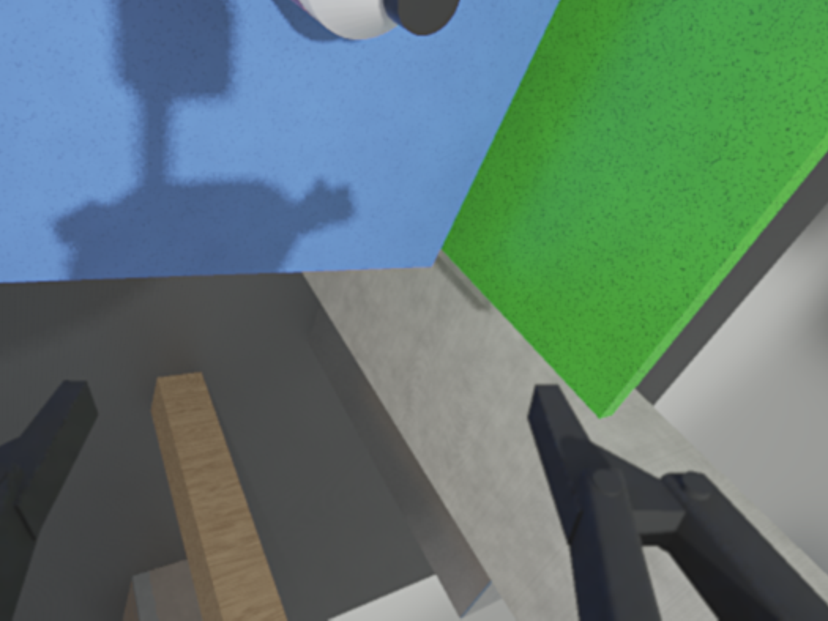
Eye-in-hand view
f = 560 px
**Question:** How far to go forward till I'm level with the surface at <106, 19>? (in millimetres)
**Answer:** About 265 millimeters

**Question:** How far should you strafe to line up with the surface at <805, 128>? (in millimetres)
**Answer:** 308 millimeters right

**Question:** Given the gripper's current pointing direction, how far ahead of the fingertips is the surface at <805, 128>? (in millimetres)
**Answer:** About 277 millimeters

